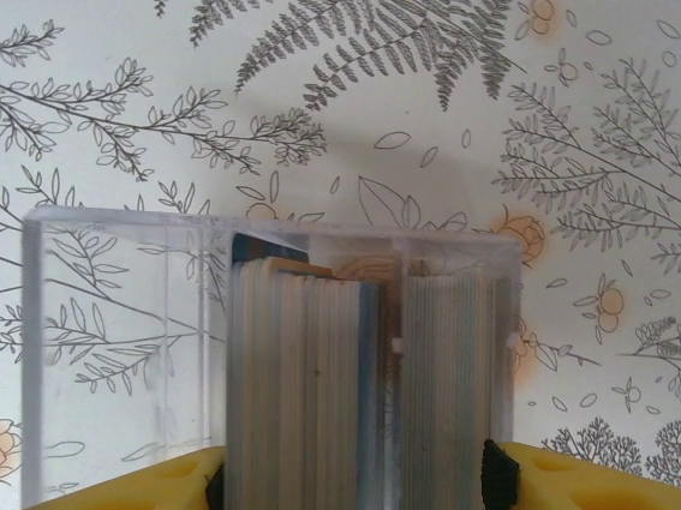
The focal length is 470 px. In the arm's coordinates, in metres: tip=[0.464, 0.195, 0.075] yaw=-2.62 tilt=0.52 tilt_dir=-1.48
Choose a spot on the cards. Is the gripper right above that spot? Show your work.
Cards: at (302, 396)
Spot straight below the gripper: (365, 466)
Gap right in the picture ≈ -0.013 m
Gap up in the picture ≈ 0.017 m
Picture right, in the arm's axes = (cos(yaw), sin(yaw)) = (cos(-2.62), sin(-2.62)) = (-0.867, -0.498)
Picture up, in the arm's axes = (-sin(yaw), cos(yaw)) = (0.498, -0.867)
Move = gap right × picture right + gap up × picture up = -0.013 × (-0.867, -0.498) + 0.017 × (0.498, -0.867) = (0.020, -0.008) m
Target = tip + move = (0.464, 0.195) + (0.020, -0.008) = (0.484, 0.187) m
Distance to move = √(0.020² + (-0.008)²) = 0.022 m
Lined up (within 0.02 m)? 0.022 ≥ 0.02, so no
